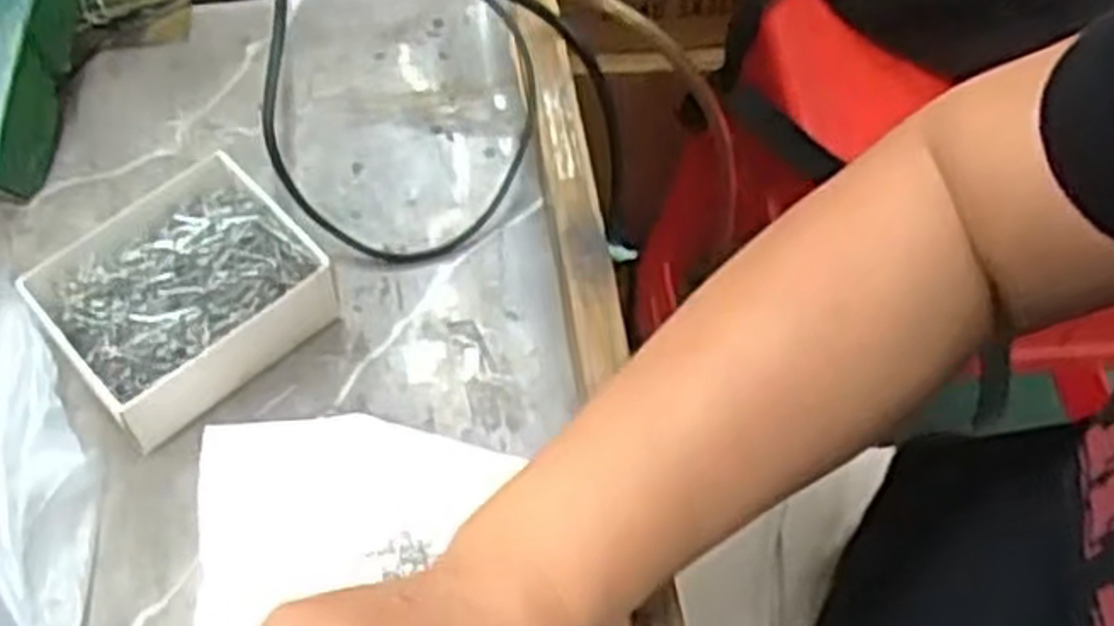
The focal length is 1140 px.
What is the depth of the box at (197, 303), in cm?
45.8
